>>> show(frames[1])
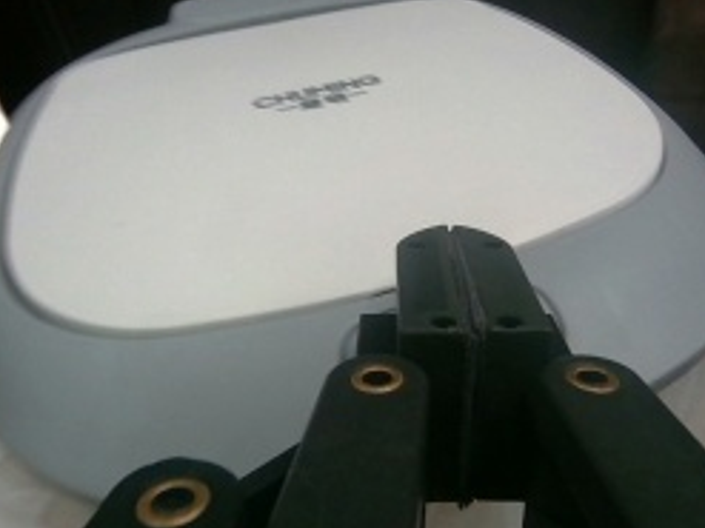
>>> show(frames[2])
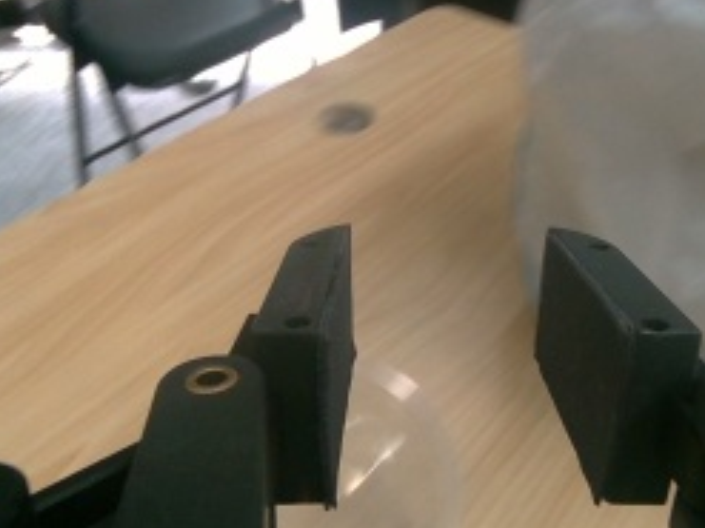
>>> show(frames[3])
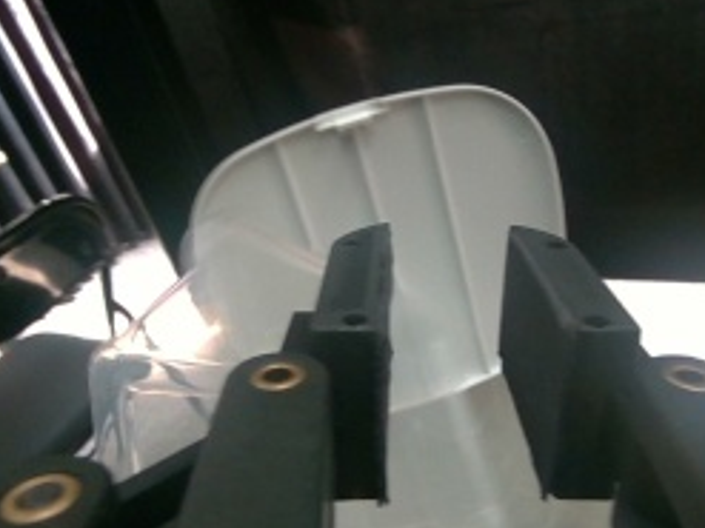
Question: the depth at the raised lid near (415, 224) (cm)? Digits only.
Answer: 28.5

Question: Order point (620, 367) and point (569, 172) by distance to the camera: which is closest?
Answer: point (620, 367)

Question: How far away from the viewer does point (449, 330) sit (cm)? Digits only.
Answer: 30.8

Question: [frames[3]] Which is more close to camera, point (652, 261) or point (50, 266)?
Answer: point (50, 266)

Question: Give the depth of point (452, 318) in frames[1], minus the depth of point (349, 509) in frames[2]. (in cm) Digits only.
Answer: -21.4

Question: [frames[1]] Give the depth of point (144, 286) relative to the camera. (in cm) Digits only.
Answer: 12.9

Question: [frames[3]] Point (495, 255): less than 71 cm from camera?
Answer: Yes.

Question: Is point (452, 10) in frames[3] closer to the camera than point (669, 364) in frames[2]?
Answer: No.

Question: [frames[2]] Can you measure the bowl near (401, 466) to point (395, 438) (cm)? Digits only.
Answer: 1.6

